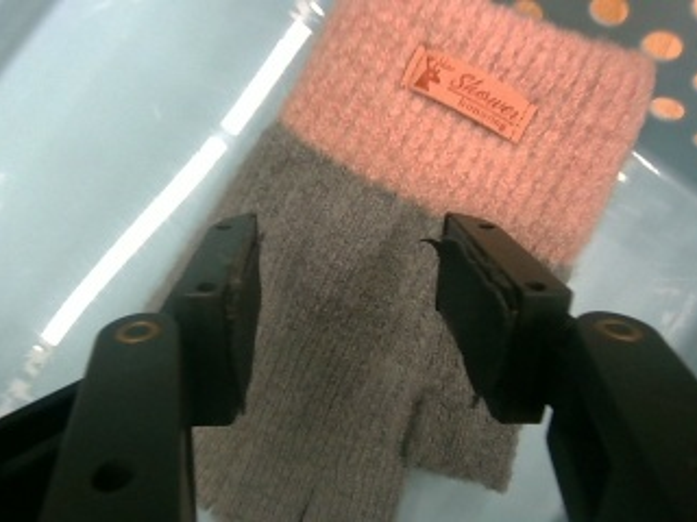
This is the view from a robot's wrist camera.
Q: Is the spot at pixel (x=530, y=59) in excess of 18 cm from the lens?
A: no
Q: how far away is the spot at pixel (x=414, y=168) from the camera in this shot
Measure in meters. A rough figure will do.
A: 0.14 m from the camera.
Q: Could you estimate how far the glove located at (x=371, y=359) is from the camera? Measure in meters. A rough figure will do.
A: About 0.14 m.
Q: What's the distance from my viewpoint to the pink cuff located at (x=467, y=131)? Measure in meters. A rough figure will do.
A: 0.14 m, roughly.
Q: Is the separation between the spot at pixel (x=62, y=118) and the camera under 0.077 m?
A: no
